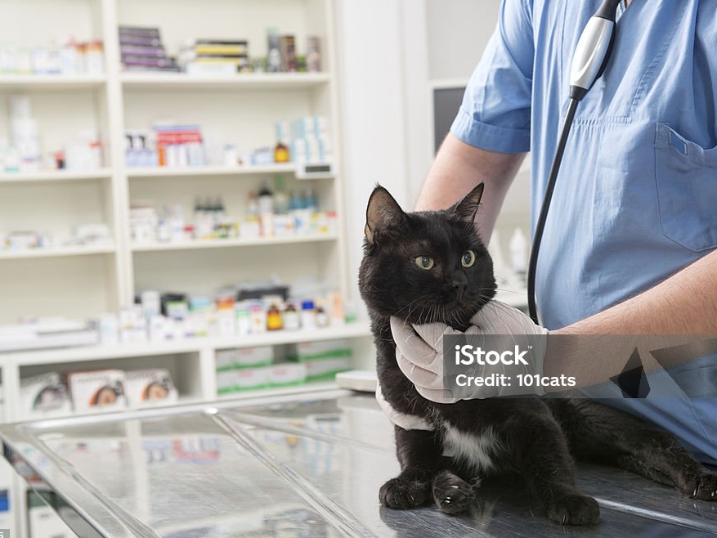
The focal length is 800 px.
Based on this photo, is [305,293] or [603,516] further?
[305,293]

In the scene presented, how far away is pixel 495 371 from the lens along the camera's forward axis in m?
0.79

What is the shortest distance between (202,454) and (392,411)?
0.35 metres

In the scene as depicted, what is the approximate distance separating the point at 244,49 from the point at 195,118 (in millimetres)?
414

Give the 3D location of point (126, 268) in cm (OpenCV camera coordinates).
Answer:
(-98, 0, 337)

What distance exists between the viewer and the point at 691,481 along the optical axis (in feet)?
2.77

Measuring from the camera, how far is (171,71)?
3527 millimetres

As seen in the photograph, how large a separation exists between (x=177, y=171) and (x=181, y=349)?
2.51ft

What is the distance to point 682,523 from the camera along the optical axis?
760 millimetres

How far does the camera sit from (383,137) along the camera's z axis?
369cm

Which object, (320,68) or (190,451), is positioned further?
(320,68)

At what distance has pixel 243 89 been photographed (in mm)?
3827

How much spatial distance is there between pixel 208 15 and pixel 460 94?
4.15ft

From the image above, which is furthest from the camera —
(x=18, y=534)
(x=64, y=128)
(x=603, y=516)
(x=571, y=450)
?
(x=64, y=128)

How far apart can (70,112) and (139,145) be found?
0.40 meters

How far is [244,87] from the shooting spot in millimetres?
3786

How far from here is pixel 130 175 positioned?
133 inches

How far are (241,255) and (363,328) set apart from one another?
2.54 feet

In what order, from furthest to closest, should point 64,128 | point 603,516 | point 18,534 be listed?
point 64,128 → point 18,534 → point 603,516

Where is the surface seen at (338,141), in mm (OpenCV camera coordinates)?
(-95, -595, 3712)

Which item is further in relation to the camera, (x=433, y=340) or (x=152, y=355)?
(x=152, y=355)

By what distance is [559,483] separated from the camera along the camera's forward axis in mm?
802

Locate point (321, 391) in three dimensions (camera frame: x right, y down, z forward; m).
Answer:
(-0.07, 0.24, 1.57)
